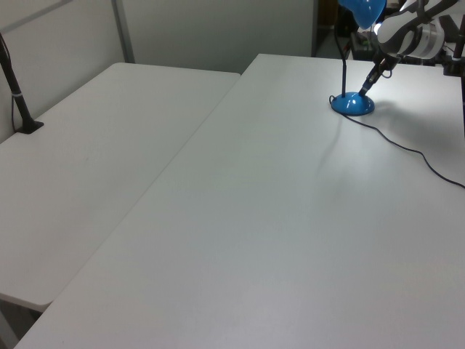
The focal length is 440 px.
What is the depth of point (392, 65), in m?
1.336
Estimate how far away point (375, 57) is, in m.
1.347
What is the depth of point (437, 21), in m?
1.175
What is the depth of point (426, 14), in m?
1.054
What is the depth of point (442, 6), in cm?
101.8
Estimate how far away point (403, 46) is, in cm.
115.3
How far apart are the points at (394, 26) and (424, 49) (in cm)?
11.1
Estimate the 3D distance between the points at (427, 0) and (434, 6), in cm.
3.0
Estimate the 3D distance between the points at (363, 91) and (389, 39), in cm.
30.6
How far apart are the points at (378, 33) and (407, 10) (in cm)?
9.4
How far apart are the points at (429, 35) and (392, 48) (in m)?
0.101
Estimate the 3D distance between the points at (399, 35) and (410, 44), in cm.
5.0
